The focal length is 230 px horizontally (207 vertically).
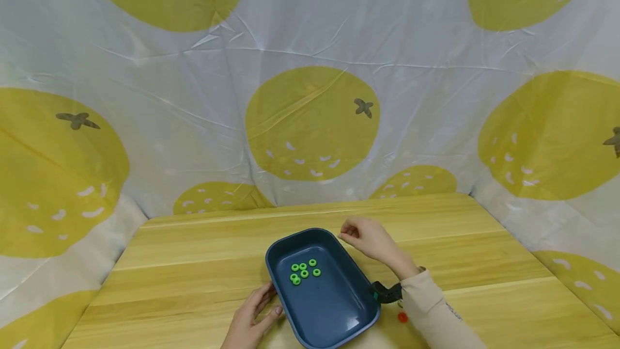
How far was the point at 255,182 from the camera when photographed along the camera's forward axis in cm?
63.8

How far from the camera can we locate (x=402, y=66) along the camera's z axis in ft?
1.598

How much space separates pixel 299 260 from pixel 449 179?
0.540 m

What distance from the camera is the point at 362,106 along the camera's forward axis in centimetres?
53.3

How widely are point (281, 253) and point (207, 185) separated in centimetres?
28.5

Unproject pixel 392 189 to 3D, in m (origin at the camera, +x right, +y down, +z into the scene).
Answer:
(0.242, 0.051, 0.724)

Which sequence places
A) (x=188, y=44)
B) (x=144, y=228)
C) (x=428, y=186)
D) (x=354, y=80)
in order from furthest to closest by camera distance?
(x=428, y=186), (x=144, y=228), (x=354, y=80), (x=188, y=44)

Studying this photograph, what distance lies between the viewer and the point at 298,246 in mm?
539

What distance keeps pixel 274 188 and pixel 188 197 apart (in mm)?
235

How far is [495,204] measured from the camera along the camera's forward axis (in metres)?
0.670

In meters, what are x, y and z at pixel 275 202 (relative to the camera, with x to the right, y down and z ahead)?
(-0.125, 0.092, 0.696)

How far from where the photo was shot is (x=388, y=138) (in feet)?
1.968

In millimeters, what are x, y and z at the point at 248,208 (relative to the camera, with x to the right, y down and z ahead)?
(-207, 112, 693)

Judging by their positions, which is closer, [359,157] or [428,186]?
[359,157]

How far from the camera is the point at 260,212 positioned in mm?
685

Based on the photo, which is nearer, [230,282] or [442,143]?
[230,282]

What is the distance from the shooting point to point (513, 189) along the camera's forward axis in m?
0.613

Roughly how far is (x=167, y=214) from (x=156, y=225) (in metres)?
0.044

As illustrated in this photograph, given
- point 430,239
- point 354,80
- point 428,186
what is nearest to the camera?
point 354,80

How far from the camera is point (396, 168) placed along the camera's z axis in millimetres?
671

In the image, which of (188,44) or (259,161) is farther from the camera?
(259,161)

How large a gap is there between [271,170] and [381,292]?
0.387 m

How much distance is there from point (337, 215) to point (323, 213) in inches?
1.69
